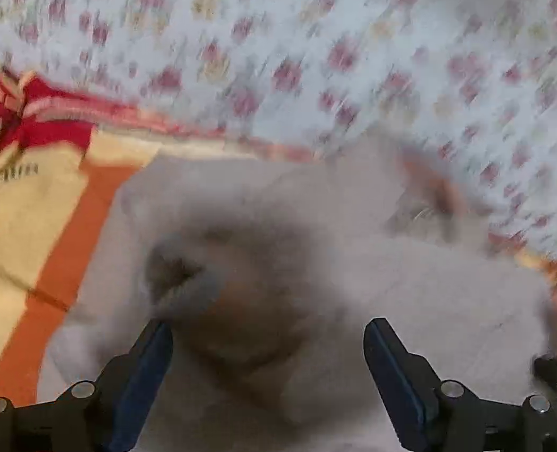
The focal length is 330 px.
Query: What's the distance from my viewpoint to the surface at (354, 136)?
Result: about 30.5cm
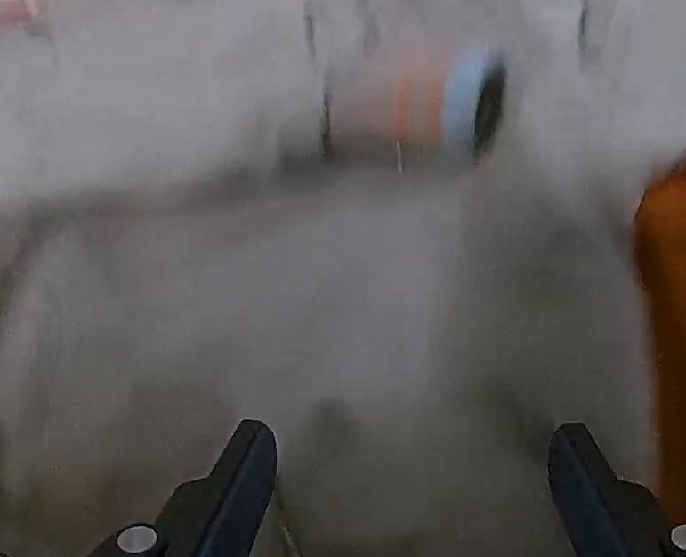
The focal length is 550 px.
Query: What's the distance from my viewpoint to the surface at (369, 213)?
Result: about 17.6cm
